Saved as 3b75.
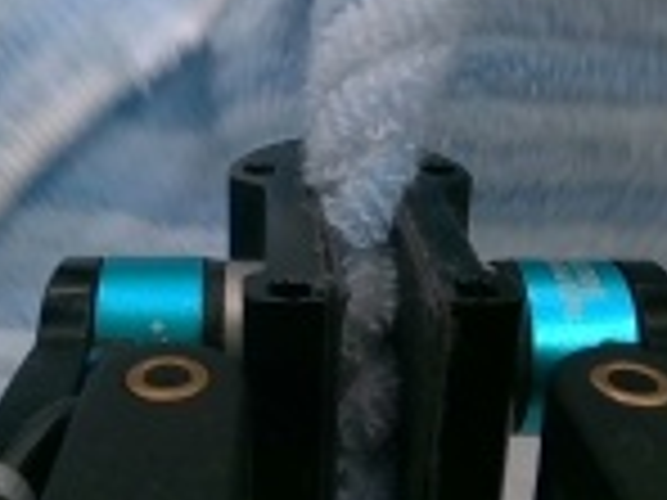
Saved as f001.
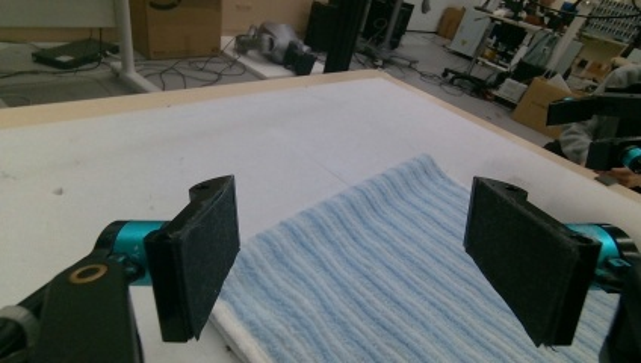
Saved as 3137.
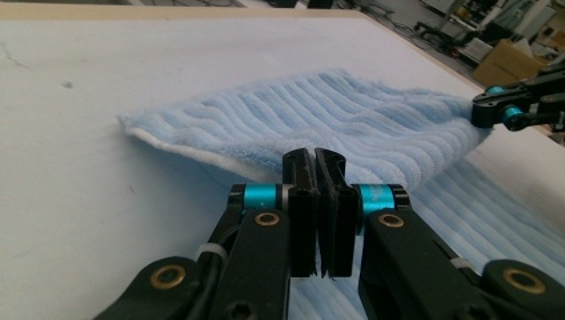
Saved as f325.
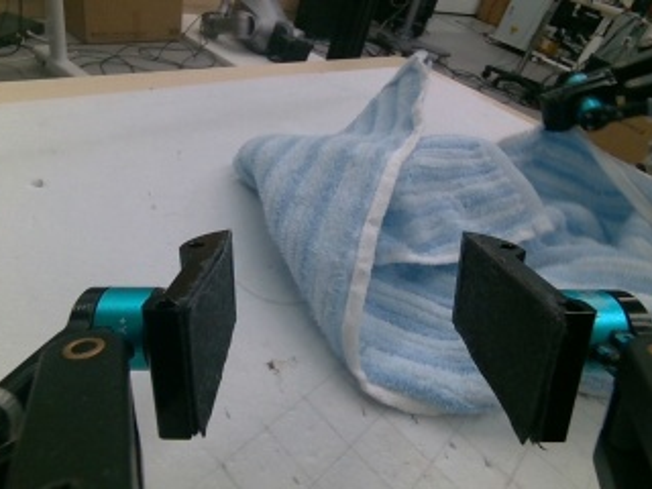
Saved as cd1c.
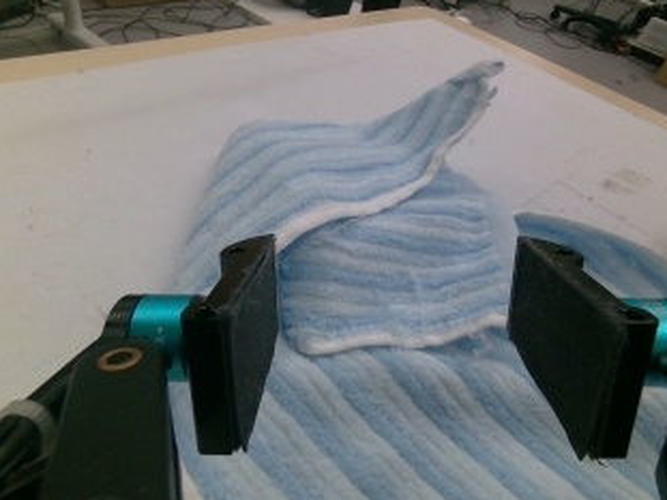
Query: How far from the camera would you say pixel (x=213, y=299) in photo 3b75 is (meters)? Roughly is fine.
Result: 0.08
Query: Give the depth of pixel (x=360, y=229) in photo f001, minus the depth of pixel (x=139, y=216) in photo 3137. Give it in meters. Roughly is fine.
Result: 0.10
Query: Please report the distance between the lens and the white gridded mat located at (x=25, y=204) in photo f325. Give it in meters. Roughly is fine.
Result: 0.20
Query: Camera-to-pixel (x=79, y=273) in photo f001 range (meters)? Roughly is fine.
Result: 0.06
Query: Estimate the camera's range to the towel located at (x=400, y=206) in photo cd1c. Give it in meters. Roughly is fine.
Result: 0.22
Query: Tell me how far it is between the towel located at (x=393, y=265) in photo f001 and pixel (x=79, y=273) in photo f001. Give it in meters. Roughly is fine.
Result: 0.20
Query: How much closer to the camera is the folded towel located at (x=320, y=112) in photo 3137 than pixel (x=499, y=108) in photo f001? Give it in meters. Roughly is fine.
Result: 2.78
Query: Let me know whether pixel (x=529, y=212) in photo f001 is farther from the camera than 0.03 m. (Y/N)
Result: Y.
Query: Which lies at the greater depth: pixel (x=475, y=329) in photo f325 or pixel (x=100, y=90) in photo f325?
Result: pixel (x=100, y=90) in photo f325
